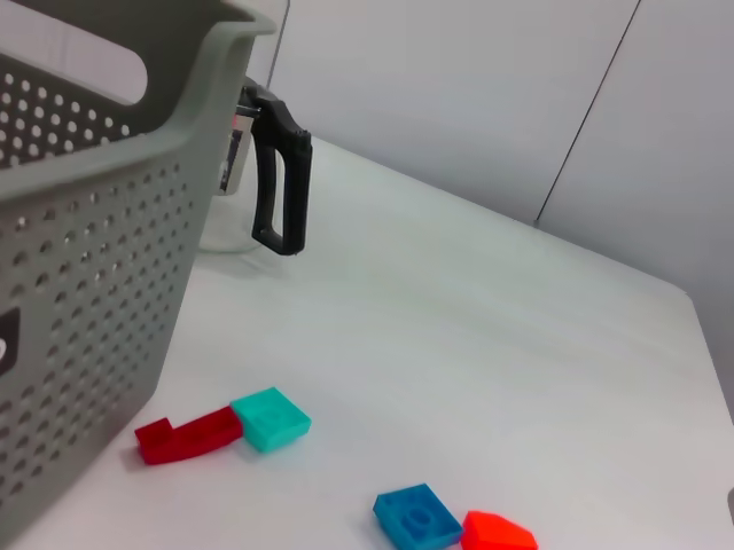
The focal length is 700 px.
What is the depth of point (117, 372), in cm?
28.4
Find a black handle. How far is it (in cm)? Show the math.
Pixel: (276, 132)
Endpoints: (277, 99), (285, 254)
Size in pixels = √((285 − 277)² + (254 − 99)²) = 155 px
Actual size ≈ 11.0 cm
Distance = focal length × actual size ÷ size in pixels = 700 × 11.0 ÷ 155 = 49.7 cm
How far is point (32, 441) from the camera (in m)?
0.237
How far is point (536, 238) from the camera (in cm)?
82.8
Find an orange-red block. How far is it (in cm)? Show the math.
Pixel: (487, 532)
Endpoints: (465, 530), (525, 530)
Size in pixels = 525 − 465 = 60 px
Actual size ≈ 3.1 cm
Distance = focal length × actual size ÷ size in pixels = 700 × 3.1 ÷ 60 = 36.2 cm
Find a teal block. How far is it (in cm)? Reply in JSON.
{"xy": [273, 423], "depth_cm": 35.8}
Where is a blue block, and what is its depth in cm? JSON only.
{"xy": [414, 518], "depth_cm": 33.3}
